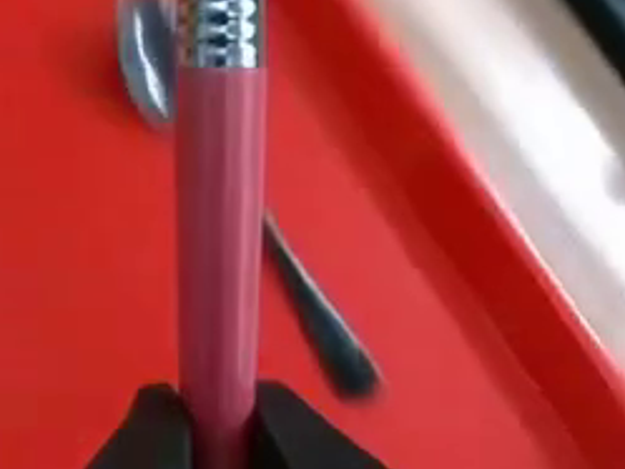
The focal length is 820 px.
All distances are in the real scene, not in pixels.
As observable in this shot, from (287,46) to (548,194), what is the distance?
0.128 m

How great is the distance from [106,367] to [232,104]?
0.689 feet

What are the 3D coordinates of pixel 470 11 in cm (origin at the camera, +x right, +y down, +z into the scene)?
(6.6, -9.8, 38.7)

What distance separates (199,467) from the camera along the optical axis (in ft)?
0.296

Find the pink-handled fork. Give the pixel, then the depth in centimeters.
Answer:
[217,204], 9.0 centimeters

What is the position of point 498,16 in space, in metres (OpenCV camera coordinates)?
(0.079, -0.096, 0.392)

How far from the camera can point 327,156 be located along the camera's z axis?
33.5 cm

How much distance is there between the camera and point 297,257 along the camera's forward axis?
319 mm

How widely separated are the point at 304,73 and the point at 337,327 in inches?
4.07

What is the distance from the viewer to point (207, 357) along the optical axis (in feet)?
0.302

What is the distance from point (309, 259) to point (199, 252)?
23.1 cm

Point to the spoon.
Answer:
(156, 51)

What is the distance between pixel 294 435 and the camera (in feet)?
0.288

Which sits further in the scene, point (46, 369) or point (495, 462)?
point (495, 462)

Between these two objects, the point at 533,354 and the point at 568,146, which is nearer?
the point at 533,354

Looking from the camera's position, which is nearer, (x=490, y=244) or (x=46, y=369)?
(x=46, y=369)

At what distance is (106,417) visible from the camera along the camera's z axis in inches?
10.80

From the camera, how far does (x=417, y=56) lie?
0.370m

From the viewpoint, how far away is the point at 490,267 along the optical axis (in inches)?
13.18
